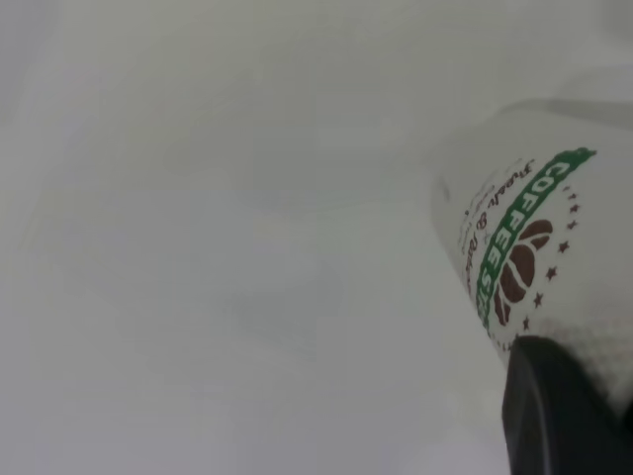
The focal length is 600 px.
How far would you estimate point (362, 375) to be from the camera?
1.018ft

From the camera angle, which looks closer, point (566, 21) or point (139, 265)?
point (566, 21)

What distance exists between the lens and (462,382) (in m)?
0.284

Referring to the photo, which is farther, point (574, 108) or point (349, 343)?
point (349, 343)

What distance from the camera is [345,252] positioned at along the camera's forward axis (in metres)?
0.297

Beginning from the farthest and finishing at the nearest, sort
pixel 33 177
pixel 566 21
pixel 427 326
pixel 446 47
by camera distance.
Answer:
pixel 33 177
pixel 427 326
pixel 446 47
pixel 566 21

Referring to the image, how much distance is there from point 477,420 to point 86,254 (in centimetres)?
26.0

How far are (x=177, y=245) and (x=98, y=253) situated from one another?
6.8 cm

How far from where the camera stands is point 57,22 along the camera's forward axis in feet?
1.179

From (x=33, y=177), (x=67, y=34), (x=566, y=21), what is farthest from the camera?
(x=33, y=177)

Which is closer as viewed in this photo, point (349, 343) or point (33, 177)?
point (349, 343)

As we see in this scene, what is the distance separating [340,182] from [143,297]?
6.31 inches

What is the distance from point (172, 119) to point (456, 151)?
0.160 m

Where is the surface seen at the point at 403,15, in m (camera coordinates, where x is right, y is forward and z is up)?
(0.033, 0.255, 0.096)

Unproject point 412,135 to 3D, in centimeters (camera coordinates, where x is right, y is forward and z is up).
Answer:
(3.9, 26.6, 4.8)

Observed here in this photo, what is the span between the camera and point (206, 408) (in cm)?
37.2

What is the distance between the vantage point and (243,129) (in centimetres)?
31.0

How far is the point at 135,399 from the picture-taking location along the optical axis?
40.2 cm

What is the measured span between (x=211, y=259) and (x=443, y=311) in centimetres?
13.6

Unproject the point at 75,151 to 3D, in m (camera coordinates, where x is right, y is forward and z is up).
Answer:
(-0.152, 0.376, 0.057)

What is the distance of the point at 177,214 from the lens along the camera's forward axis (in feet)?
1.136

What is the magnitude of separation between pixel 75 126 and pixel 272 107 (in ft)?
0.477

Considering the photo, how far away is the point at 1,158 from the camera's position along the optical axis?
16.33 inches
